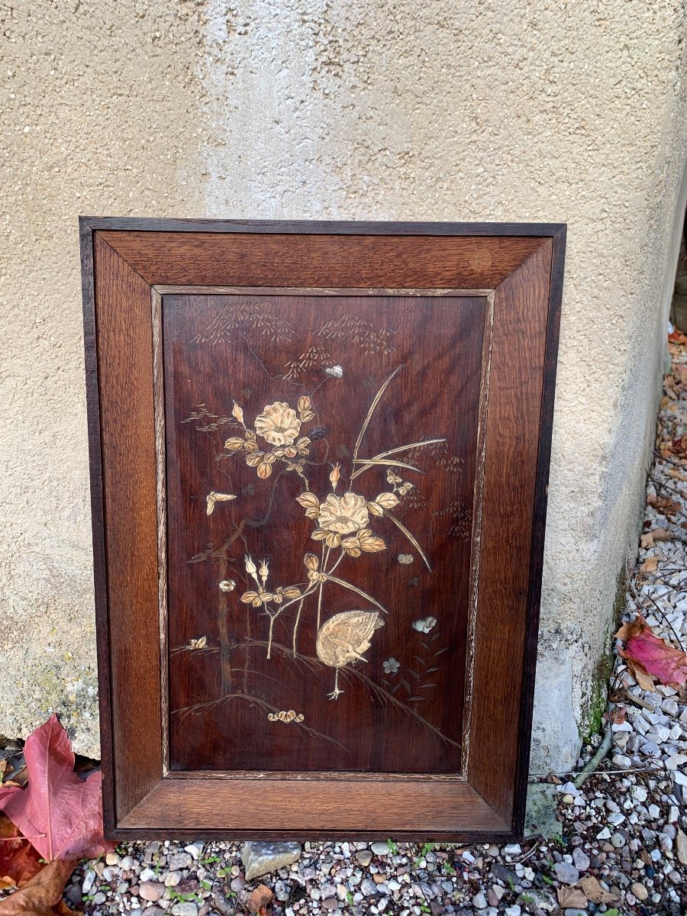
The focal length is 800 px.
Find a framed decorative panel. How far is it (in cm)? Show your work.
Location: (319, 520)
Opposite edges: (314, 836), (324, 223)
Span in pixels = sqrt((324 - 314)^2 + (836 - 223)^2) = 613 px
Actual span ≈ 60.7 cm
Distance = focal length * actual span / span in pixels = 800 * 60.7 / 613 = 79.2 cm
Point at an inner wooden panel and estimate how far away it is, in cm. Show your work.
Location: (320, 527)
Opposite edges: (312, 769), (327, 297)
Span in pixels = sqrt((327 - 312)^2 + (769 - 297)^2) = 472 px
Actual span ≈ 47.1 cm
Distance = focal length * actual span / span in pixels = 800 * 47.1 / 472 = 79.8 cm
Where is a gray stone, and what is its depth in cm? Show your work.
Location: (267, 857)
Opposite edges: (243, 862), (301, 849)
Span in pixels = sqrt((301 - 243)^2 + (862 - 849)^2) = 59 px
Actual span ≈ 6.0 cm
Distance = focal length * actual span / span in pixels = 800 * 6.0 / 59 = 81.4 cm
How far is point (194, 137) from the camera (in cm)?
76.1
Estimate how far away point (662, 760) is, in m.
0.90
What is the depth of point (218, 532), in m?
0.80
